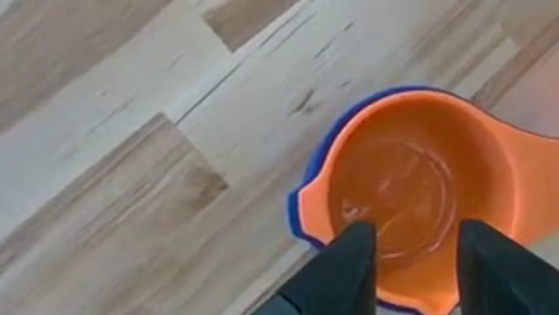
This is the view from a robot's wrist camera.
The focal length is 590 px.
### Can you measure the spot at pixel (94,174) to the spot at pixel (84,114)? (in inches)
1.0 inches

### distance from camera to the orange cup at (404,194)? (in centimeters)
25.9 centimeters

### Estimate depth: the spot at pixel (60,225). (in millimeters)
256 millimeters

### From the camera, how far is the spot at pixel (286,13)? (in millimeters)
271 millimeters

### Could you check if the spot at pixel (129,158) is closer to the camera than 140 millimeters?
Nope

